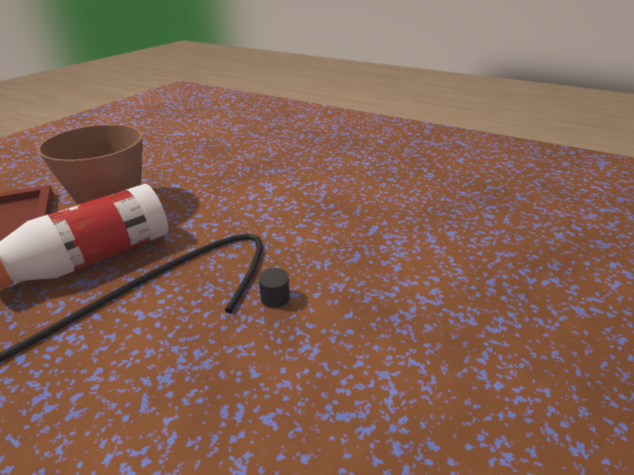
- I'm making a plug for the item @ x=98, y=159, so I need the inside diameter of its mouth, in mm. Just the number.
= 77
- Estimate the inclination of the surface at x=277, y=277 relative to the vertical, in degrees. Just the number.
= 90
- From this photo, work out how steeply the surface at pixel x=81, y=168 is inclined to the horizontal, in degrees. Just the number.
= 78
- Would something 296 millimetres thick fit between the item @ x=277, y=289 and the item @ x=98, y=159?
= no
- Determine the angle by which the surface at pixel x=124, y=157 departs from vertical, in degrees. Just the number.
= 11
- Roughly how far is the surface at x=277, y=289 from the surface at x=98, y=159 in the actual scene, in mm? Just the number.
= 181
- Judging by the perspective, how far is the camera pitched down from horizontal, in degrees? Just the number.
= 35
